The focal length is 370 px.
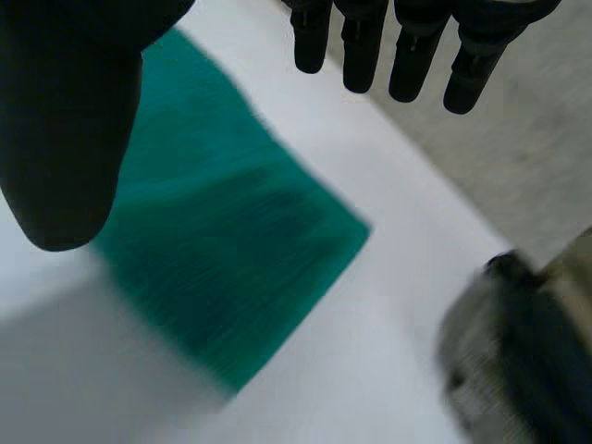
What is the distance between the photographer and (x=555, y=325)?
19.6 centimetres

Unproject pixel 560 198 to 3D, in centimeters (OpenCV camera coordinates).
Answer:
(38.5, -3.0, 52.0)

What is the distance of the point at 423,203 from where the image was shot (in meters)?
0.44

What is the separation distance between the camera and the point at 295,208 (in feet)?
0.87

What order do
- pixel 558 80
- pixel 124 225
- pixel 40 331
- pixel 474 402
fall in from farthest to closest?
pixel 558 80, pixel 474 402, pixel 124 225, pixel 40 331

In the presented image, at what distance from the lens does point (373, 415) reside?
195 millimetres

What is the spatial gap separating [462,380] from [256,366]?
0.14 m

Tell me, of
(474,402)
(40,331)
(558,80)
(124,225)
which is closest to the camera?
(40,331)

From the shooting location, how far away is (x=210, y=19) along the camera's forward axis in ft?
1.29

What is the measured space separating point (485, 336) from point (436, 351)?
0.162 feet

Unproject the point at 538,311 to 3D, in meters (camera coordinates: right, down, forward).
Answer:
(0.136, 0.051, 0.200)

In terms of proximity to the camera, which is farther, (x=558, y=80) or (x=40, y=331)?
(x=558, y=80)

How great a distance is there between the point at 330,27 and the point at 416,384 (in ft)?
1.87

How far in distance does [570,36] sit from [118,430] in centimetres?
61.8

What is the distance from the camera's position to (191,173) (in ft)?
0.73

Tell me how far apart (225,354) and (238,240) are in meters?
0.07

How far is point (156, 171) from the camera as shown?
0.682 feet

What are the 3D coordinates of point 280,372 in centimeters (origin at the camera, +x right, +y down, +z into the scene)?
(-0.6, 7.5, 17.7)

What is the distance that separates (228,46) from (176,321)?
313 millimetres

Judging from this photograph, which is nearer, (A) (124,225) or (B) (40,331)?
(B) (40,331)

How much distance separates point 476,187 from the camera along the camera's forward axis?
571mm

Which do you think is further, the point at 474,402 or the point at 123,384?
the point at 474,402

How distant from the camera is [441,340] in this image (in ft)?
0.91
